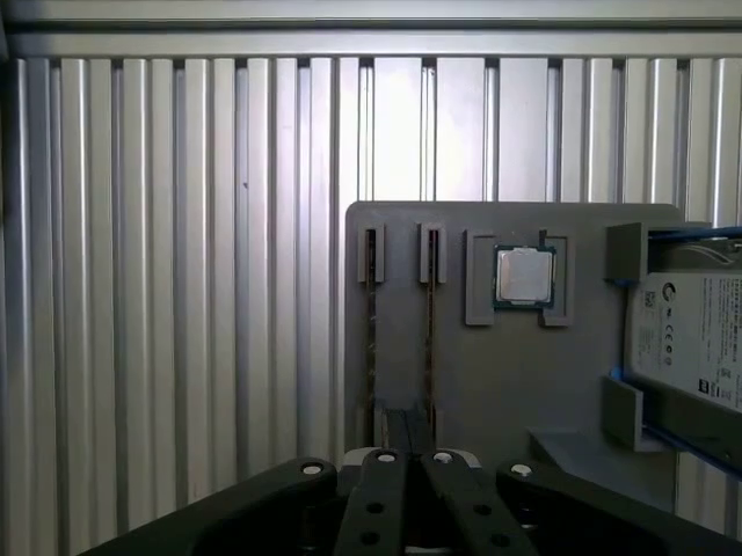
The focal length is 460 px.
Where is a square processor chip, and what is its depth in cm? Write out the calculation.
Location: (524, 269)
Endpoints: (522, 307), (524, 247)
Apparent size = √((524 - 522)² + (307 - 247)²) = 60 px
Physical size ≈ 3.5 cm
Distance from the camera = focal length · physical size / apparent size = 460 · 3.5 / 60 = 26.8 cm
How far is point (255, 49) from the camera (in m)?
0.285
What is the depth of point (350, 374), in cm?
28.6
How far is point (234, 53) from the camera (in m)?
0.286
